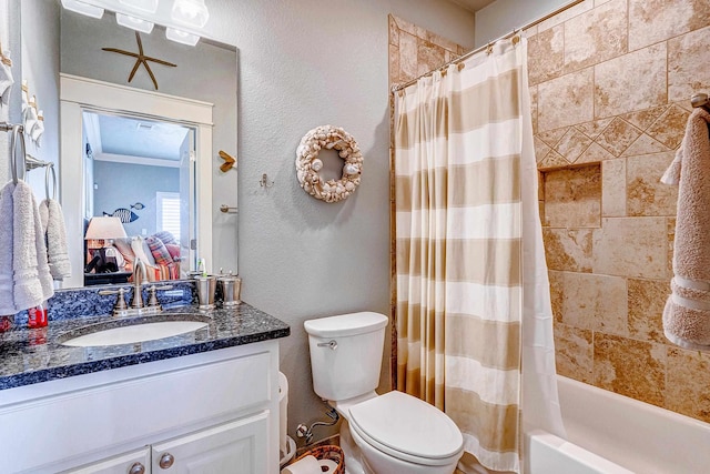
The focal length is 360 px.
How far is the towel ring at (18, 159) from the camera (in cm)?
95.4
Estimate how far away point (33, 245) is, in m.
0.921
